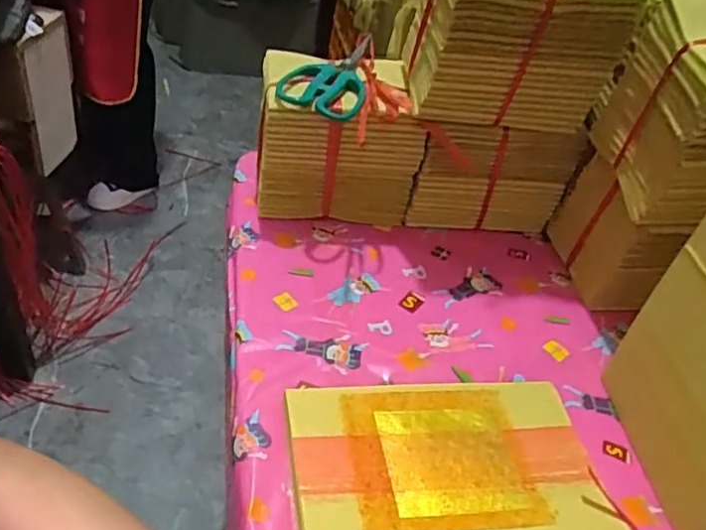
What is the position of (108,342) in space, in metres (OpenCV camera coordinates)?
(-0.580, 0.185, 1.430)

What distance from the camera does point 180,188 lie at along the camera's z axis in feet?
6.323

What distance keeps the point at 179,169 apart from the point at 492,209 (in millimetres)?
1472

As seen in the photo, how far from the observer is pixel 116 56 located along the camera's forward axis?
1.498 m

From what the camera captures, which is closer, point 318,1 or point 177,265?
point 177,265

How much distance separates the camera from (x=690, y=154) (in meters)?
0.513

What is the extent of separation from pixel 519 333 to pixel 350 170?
0.768 feet

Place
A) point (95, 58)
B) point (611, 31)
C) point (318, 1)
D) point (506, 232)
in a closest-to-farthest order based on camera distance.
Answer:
point (611, 31)
point (506, 232)
point (95, 58)
point (318, 1)

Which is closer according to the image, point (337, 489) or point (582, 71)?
point (337, 489)

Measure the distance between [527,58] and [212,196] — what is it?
1.542 m

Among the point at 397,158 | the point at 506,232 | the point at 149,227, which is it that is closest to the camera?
the point at 397,158

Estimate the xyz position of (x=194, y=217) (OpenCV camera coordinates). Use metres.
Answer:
(-0.480, -0.142, 1.861)

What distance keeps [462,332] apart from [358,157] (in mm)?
203

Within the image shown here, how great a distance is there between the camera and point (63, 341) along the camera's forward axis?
1.388 metres

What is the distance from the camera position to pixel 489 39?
55.3 cm

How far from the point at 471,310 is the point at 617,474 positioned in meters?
0.192

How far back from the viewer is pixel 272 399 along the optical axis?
50.2cm

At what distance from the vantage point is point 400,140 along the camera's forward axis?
0.633 m

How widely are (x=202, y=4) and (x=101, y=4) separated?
983 millimetres

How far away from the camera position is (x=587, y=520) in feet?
1.535

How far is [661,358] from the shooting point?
52.5 centimetres

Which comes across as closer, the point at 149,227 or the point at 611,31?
the point at 611,31

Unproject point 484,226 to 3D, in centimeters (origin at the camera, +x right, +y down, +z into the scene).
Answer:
(14.5, -4.2, 73.2)
